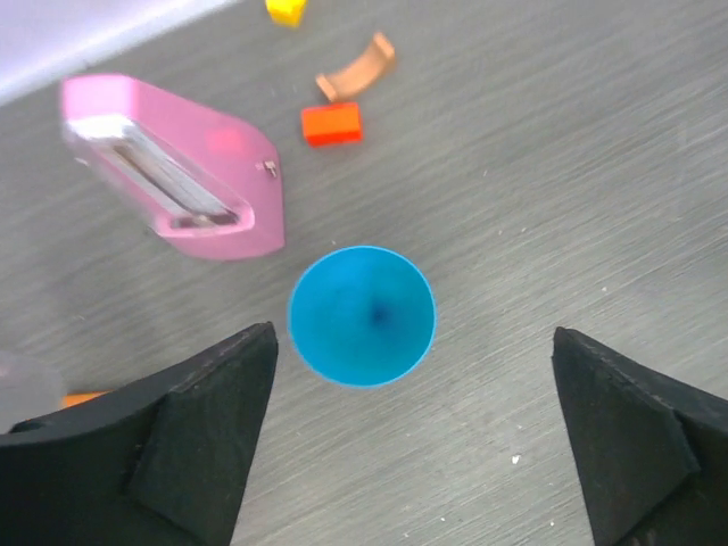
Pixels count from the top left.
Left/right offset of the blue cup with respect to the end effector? left: 0.040 metres
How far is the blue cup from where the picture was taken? about 0.363 metres
